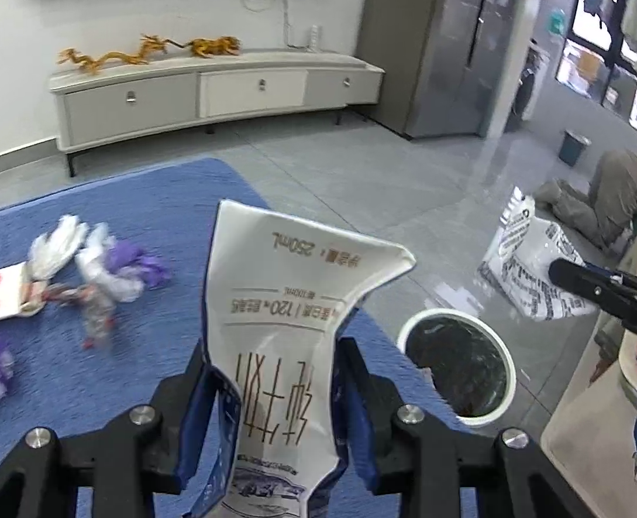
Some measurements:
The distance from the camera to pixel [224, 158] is 152.0 cm.
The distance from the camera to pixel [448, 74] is 190.5 cm.
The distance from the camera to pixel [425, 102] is 195.5 cm.
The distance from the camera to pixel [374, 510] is 22.0 cm.
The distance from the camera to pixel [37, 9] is 87.4 cm.
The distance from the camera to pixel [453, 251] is 129.7 cm.
